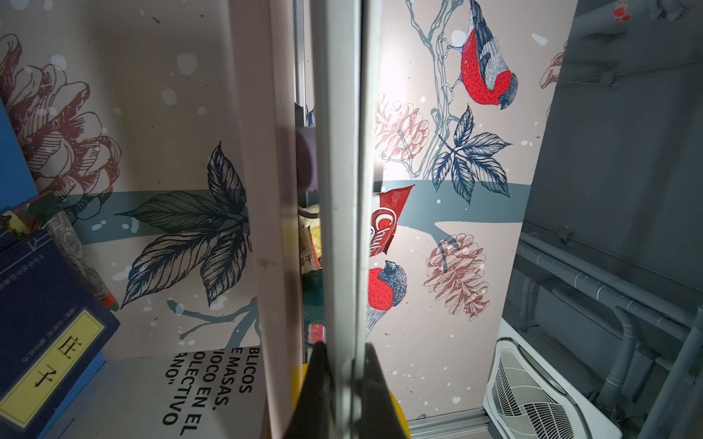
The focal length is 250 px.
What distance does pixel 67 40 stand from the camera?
14.33 inches

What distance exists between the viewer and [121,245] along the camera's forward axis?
473 millimetres

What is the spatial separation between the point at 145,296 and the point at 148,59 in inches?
16.73

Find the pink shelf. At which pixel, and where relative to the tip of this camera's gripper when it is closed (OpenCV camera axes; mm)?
[265,190], offset (-31, -59, -2)

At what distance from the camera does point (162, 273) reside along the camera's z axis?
510mm

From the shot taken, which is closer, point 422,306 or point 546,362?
point 422,306

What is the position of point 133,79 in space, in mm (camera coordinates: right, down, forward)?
(-344, -203, 397)

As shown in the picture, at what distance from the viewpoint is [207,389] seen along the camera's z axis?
12.03 inches

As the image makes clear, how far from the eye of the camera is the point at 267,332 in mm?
115

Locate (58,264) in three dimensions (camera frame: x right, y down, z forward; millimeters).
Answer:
(-288, 47, 246)

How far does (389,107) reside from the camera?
0.477m

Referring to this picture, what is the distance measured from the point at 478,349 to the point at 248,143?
0.813 m

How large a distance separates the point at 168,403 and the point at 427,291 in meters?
0.525

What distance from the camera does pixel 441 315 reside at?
2.101 ft

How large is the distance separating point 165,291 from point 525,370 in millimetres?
2477

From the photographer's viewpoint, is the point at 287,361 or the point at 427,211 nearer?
the point at 287,361

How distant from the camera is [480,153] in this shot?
0.529 metres

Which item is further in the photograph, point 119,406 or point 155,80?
point 155,80
